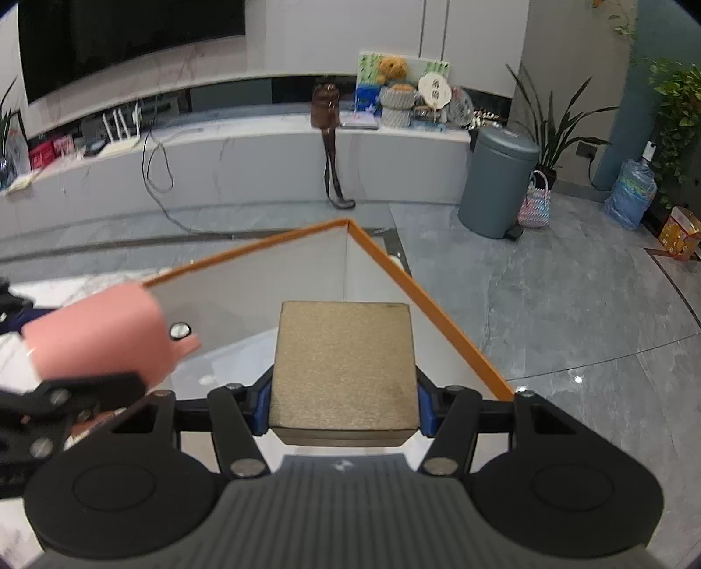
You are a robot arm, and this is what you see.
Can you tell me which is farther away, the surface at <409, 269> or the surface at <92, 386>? That's the surface at <409, 269>.
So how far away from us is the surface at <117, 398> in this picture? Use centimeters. Close to 10.8 centimetres.
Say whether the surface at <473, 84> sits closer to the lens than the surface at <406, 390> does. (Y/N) N
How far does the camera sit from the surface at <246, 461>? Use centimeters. Approximately 6.1 centimetres.
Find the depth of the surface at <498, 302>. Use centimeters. 95.0 centimetres, roughly.
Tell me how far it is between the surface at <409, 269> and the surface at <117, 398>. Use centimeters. About 97.8 centimetres.
